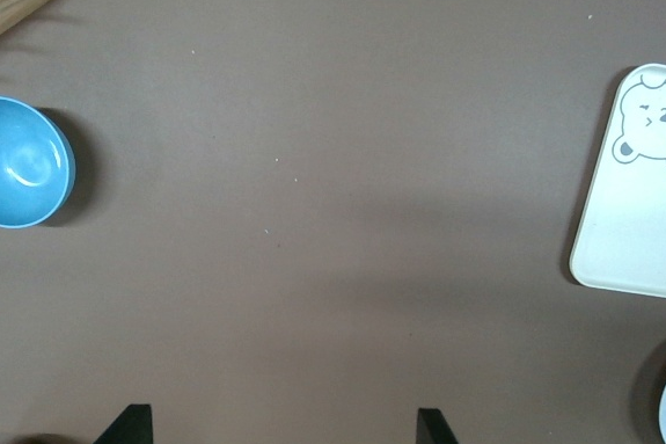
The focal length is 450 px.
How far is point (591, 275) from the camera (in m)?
0.569
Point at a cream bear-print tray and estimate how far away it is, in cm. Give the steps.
Position in the image: (635, 232)
Edge pixels: (624, 77), (624, 291)
Size in pixels = 291 − 77 = 214 px
Physical size ≈ 26.2 cm
Distance = focal length × physical size / size in pixels = 450 × 26.2 / 214 = 55.1 cm
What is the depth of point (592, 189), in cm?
54.5
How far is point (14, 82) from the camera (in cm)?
49.8
